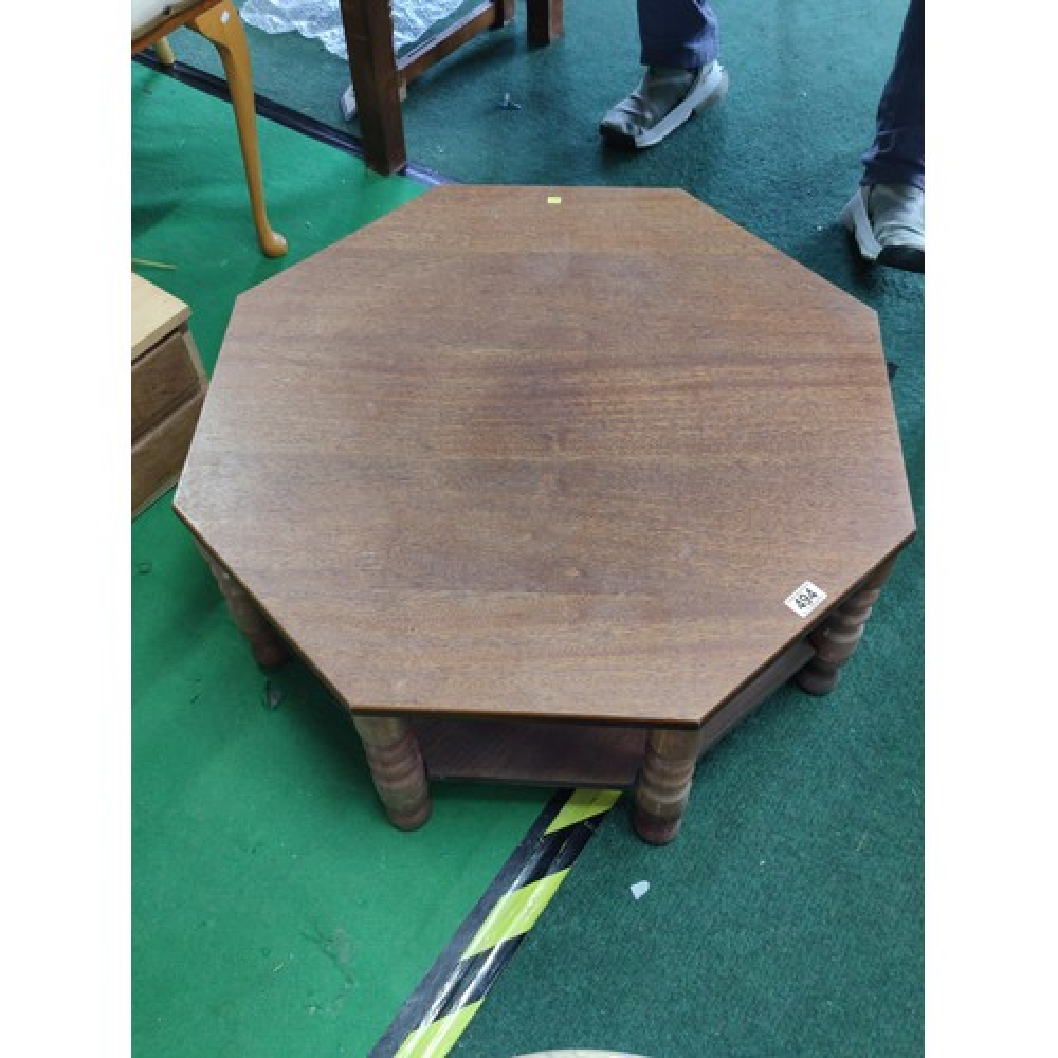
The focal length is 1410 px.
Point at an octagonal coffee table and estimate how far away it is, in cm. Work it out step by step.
Pixel: (551, 485)
Opposite edges: (183, 479), (906, 491)
Span in the image = √((906 − 183)² + (491 − 479)²) = 723 px
True span ≈ 81.8 cm
Depth = focal length × true span ÷ span in the image = 1410 × 81.8 ÷ 723 = 159.5 cm
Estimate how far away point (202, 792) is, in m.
1.804
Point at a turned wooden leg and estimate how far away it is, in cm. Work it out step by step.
Pixel: (841, 635)
Opposite edges: (807, 690), (891, 559)
Span in the image = √((891 − 807)² + (690 − 559)²) = 156 px
True span ≈ 19.5 cm
Depth = focal length × true span ÷ span in the image = 1410 × 19.5 ÷ 156 = 176.2 cm
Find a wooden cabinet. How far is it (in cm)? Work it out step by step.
Pixel: (161, 390)
Opposite edges: (149, 504), (163, 290)
Span in the image = √((163 − 149)² + (504 − 290)²) = 214 px
True span ≈ 29.9 cm
Depth = focal length × true span ÷ span in the image = 1410 × 29.9 ÷ 214 = 197.0 cm
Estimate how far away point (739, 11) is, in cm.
283.5
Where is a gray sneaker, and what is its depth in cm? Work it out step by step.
Pixel: (663, 104)
Opposite edges: (604, 136), (726, 70)
Span in the image = √((726 − 604)² + (136 − 70)²) = 139 px
True span ≈ 25.1 cm
Depth = focal length × true span ÷ span in the image = 1410 × 25.1 ÷ 139 = 254.6 cm
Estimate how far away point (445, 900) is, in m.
1.719
